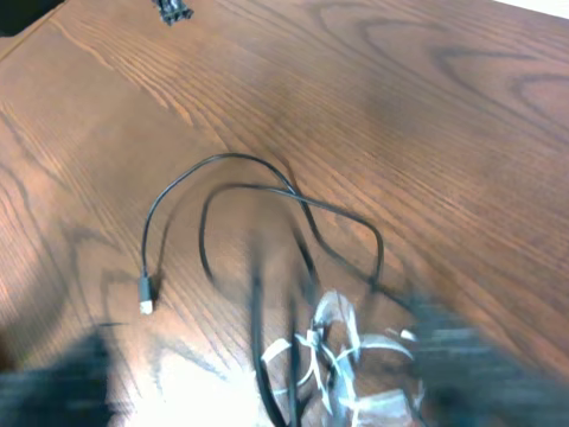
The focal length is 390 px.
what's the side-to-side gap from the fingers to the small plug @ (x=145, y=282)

Roughly 121 mm left.

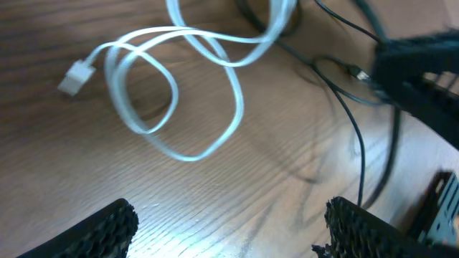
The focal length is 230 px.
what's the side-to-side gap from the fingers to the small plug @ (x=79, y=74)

Roughly 122 mm left.

